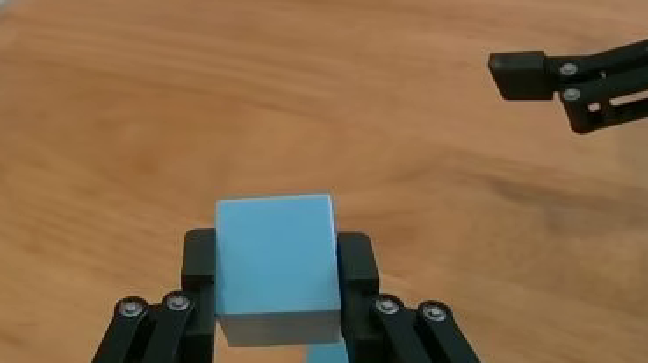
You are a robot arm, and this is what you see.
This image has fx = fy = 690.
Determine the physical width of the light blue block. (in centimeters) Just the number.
2.8

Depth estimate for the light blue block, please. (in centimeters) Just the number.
16.2

